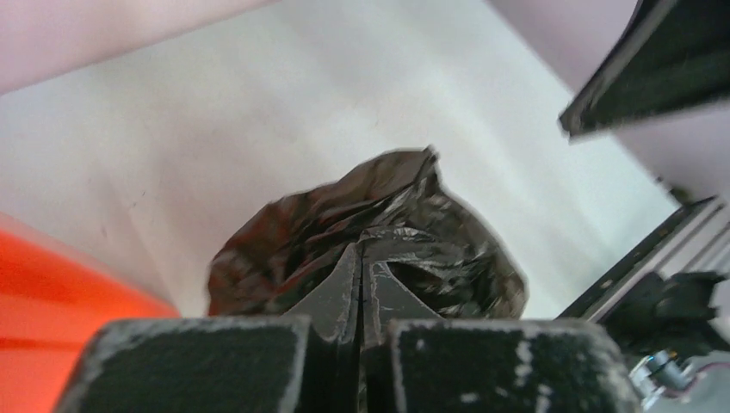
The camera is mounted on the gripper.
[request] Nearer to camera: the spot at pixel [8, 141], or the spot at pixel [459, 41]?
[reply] the spot at pixel [8, 141]
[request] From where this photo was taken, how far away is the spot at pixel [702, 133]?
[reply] approx. 611 mm
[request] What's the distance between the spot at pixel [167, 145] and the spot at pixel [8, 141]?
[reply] approx. 205 mm
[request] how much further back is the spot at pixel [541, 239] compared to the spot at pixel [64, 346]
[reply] approx. 338 mm
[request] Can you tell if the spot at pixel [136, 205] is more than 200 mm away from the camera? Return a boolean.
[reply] true
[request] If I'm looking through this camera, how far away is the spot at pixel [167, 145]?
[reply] approx. 537 mm
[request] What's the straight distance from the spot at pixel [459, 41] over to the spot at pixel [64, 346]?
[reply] approx. 715 mm
